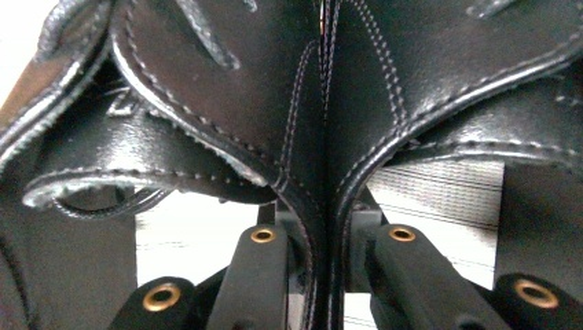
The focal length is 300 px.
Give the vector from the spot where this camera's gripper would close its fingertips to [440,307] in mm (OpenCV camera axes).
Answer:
(17, 18, -61)

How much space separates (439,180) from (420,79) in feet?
0.457

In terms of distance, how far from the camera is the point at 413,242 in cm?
7.0

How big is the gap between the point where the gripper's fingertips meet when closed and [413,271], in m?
0.057

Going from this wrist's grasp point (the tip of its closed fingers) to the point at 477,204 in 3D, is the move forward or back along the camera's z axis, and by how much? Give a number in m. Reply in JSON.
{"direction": "forward", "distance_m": 0.070}

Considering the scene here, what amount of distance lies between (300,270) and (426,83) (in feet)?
0.180

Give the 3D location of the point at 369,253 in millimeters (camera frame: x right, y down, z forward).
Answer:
(20, 22, 75)

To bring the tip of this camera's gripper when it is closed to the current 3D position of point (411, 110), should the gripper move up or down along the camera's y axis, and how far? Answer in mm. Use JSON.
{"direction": "up", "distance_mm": 18}

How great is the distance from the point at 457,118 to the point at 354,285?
48 millimetres

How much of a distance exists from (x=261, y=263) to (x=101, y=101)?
4.7 cm

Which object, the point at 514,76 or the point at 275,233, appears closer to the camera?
the point at 514,76

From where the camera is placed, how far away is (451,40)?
0.209ft

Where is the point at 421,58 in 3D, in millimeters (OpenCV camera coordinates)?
(29, -24, 66)

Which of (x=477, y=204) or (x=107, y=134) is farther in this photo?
(x=477, y=204)

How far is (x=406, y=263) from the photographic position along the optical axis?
2.48 inches

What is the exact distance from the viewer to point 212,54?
2.66 inches

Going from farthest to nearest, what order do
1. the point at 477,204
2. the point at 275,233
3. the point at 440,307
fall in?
the point at 477,204
the point at 275,233
the point at 440,307

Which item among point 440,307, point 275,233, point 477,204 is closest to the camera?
point 440,307

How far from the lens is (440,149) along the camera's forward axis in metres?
0.061

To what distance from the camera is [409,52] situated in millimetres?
69

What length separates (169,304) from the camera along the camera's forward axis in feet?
0.182

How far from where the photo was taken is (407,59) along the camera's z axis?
69mm

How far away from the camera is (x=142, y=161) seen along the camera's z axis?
5.6cm

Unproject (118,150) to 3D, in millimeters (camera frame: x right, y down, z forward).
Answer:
(-33, -3, 56)
